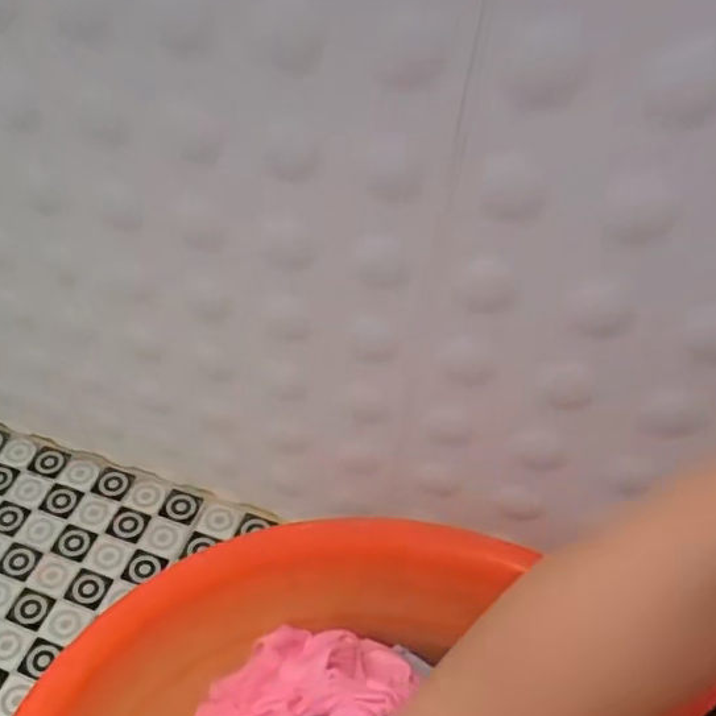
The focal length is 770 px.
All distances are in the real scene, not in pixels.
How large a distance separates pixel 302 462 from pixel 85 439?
243 millimetres

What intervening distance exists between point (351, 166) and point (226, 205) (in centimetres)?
8.9

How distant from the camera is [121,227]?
53.4cm

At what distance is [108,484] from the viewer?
0.724 metres

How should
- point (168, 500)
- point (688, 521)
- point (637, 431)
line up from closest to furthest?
point (688, 521) → point (637, 431) → point (168, 500)

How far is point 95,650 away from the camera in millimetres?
455

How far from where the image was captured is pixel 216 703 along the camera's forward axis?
51.3cm

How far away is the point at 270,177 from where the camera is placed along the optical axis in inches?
18.31

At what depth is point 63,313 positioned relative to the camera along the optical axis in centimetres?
61.6

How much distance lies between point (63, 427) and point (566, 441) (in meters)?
0.466

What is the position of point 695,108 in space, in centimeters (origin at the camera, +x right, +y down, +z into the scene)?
(13.9, -10.2, 38.5)

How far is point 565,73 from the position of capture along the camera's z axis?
0.394 meters

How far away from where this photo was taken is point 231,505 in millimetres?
718

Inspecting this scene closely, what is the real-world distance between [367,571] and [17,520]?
14.41 inches

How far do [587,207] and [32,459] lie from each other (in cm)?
57.8

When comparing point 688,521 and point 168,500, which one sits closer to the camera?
point 688,521

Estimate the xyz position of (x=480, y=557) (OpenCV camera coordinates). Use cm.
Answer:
(8.1, 13.8, 53.1)

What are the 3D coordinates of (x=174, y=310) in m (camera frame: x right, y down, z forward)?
(-0.139, -0.034, 0.574)

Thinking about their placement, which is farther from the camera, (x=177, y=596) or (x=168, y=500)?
(x=168, y=500)

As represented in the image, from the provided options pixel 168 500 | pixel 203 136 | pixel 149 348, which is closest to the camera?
pixel 203 136

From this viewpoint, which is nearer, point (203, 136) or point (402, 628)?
point (203, 136)

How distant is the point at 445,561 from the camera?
1.746 feet

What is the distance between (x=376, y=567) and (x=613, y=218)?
263mm
